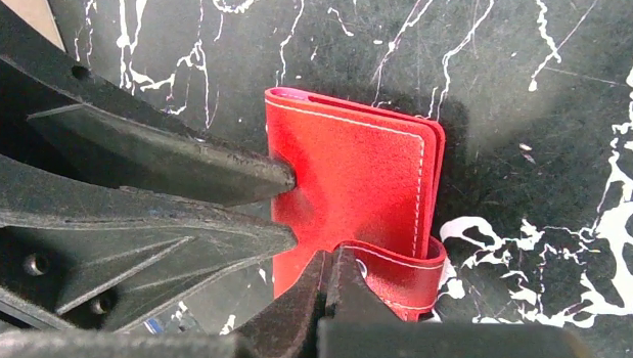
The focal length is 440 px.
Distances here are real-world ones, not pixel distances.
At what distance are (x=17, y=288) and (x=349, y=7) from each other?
135 mm

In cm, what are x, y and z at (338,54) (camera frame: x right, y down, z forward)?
(0.9, -4.5, 16.3)

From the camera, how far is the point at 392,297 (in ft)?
0.491

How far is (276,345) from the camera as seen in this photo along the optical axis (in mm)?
70

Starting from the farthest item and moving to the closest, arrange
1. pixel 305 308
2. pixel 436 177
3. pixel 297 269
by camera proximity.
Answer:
pixel 297 269 > pixel 436 177 > pixel 305 308

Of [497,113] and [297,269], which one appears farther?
[297,269]

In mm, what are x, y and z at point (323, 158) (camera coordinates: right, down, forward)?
(3, -7, 162)

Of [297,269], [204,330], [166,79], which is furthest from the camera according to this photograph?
[204,330]

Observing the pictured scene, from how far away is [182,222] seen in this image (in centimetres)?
14.1

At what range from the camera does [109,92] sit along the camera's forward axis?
15.8 cm

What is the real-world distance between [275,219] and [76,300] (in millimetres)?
79

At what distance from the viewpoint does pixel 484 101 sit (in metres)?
0.132

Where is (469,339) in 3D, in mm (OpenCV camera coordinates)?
(11, 12, 32)

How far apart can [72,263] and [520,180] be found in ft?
0.478

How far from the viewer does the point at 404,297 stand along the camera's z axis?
0.147m

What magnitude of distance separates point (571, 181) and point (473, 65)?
1.74 inches

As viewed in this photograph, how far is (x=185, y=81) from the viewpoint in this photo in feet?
0.755

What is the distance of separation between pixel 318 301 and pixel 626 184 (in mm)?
88

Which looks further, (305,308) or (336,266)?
(336,266)

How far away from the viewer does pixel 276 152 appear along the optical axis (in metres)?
0.182

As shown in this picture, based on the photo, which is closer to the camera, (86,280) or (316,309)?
(316,309)

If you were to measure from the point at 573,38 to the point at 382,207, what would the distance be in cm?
7.4

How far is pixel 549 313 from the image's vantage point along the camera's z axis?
13.6 cm
